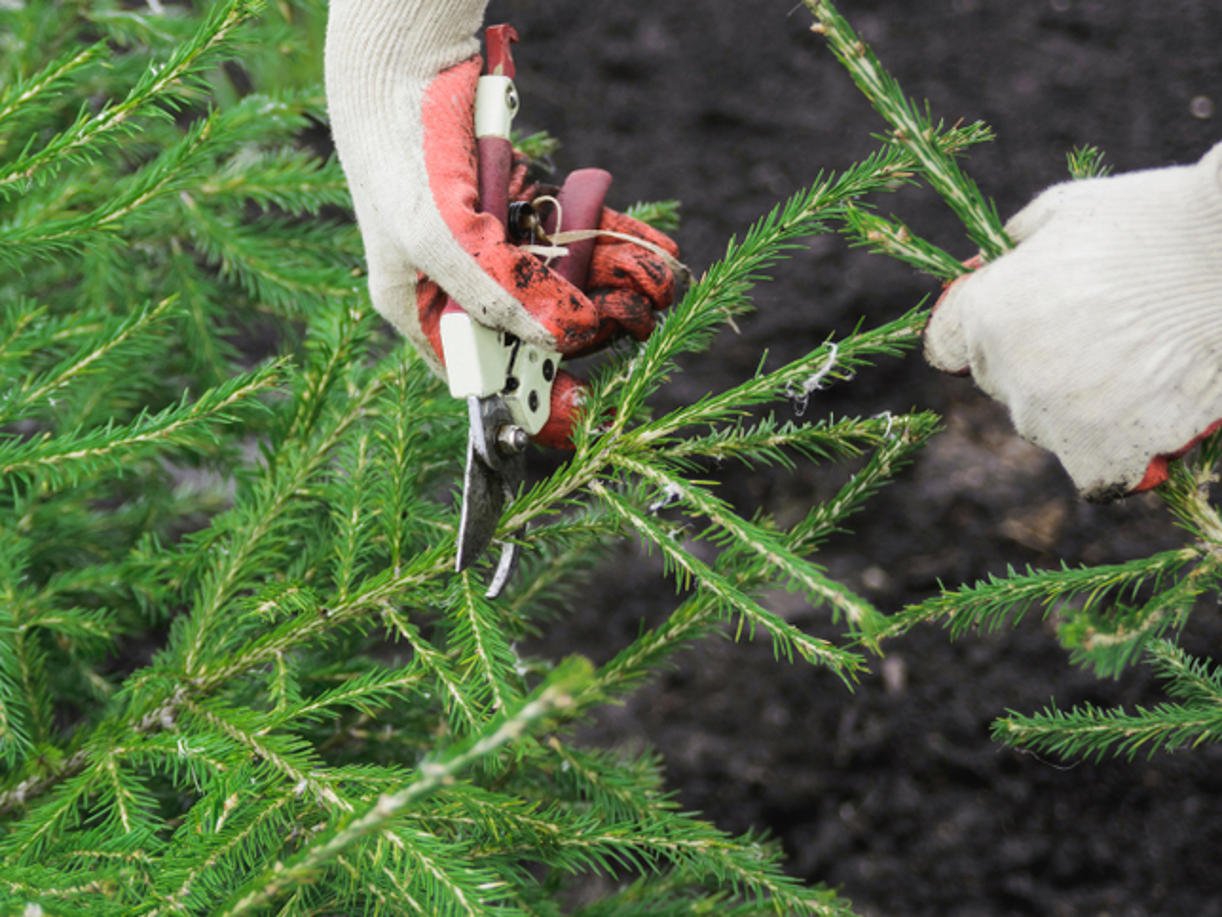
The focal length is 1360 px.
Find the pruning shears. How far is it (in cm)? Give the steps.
Pixel: (492, 350)
Endpoints: (492, 595), (515, 37)
Size in pixels = sqrt((515 - 492)**2 + (595 - 37)**2) = 558 px
True size ~ 20.5 cm
Depth = focal length * true size / size in pixels = 1360 * 20.5 / 558 = 50.0 cm
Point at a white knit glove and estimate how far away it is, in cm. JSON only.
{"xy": [1129, 318], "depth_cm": 46.4}
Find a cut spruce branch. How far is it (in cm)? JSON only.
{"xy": [1186, 492], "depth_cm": 48.0}
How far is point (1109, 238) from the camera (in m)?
0.47
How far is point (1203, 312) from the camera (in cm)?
46.0
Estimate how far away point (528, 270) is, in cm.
49.8
